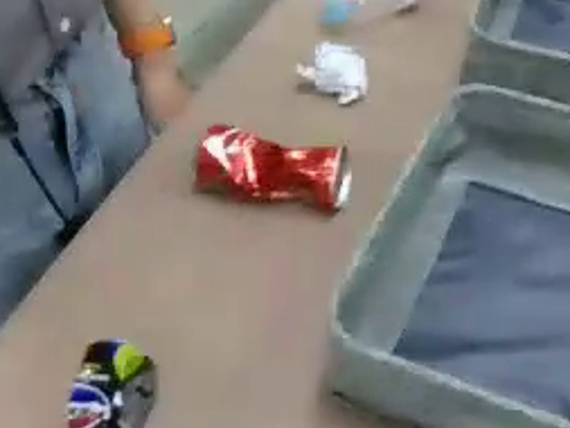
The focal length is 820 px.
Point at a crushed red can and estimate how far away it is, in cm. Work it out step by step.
Pixel: (246, 165)
Edges: (267, 201), (278, 144)
Apparent size = √((278 − 267)² + (201 − 144)²) = 58 px
True size ≈ 4.8 cm
Distance = focal length × true size ÷ apparent size = 820 × 4.8 ÷ 58 = 67.9 cm
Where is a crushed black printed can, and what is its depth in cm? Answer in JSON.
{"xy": [116, 384], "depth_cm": 53.2}
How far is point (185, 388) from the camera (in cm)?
57.8
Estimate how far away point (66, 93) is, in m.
0.699
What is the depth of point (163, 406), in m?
0.570
